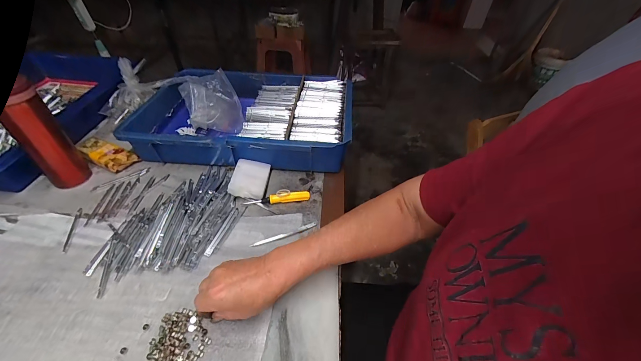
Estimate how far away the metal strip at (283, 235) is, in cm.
43.4
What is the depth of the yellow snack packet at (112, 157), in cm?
53.9
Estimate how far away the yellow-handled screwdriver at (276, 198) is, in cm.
48.3
